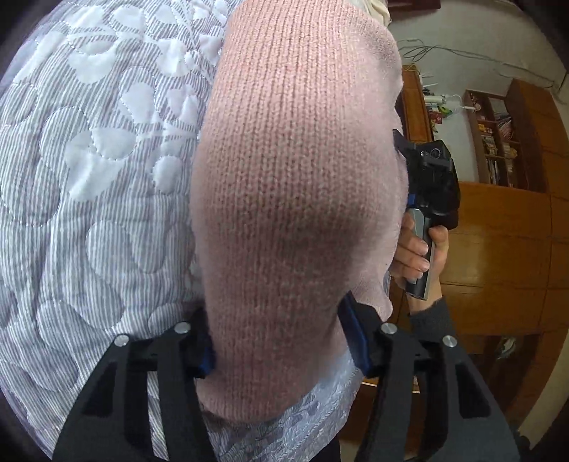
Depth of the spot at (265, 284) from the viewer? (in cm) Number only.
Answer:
8
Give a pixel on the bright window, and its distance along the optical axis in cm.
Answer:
no bright window in view
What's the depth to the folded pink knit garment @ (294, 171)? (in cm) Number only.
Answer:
7
